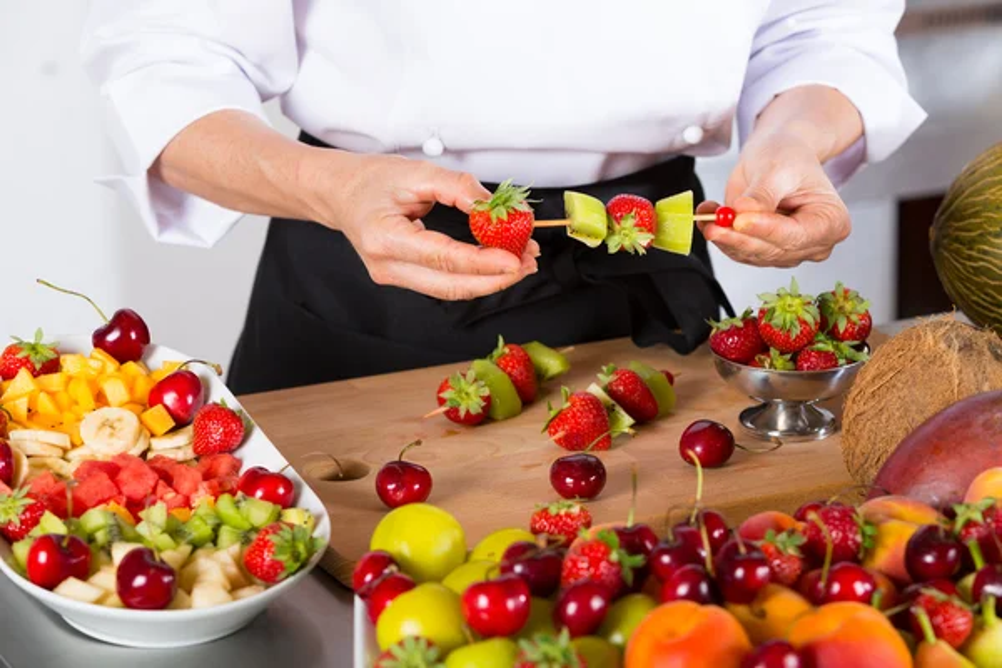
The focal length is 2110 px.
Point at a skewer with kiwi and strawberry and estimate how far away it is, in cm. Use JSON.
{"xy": [593, 221], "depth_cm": 144.7}
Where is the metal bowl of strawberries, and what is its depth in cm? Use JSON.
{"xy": [794, 359], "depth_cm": 152.0}
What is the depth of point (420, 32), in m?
1.617
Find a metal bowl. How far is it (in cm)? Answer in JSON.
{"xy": [789, 399], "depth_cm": 152.2}
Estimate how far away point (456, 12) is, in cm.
160.9
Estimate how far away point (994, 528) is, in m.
1.130
